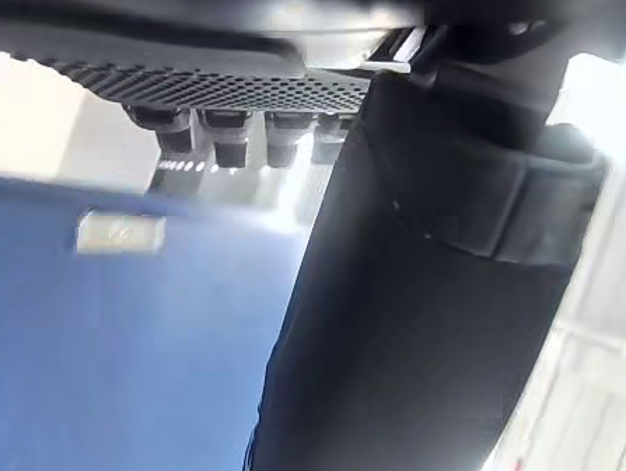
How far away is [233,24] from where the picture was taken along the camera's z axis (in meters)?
0.049

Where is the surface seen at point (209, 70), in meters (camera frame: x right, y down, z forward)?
(-0.016, -0.025, 0.064)

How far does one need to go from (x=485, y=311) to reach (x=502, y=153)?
19 millimetres

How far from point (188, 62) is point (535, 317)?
0.058 m

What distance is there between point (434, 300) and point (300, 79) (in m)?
0.044

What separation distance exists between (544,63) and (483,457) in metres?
0.050

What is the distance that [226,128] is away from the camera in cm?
12.7

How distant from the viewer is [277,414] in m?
0.064

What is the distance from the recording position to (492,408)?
0.180 feet

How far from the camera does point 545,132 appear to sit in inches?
1.95

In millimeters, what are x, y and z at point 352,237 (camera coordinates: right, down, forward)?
(5, 0, 54)

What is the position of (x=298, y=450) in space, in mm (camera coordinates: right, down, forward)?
(-2, 31, 60)

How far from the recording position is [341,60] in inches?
2.41

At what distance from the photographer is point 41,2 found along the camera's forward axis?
4.4cm

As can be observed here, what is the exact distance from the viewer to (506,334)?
52 millimetres

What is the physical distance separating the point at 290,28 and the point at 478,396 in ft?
0.168

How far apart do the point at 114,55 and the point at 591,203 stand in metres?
0.064

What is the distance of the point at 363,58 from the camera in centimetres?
6.1
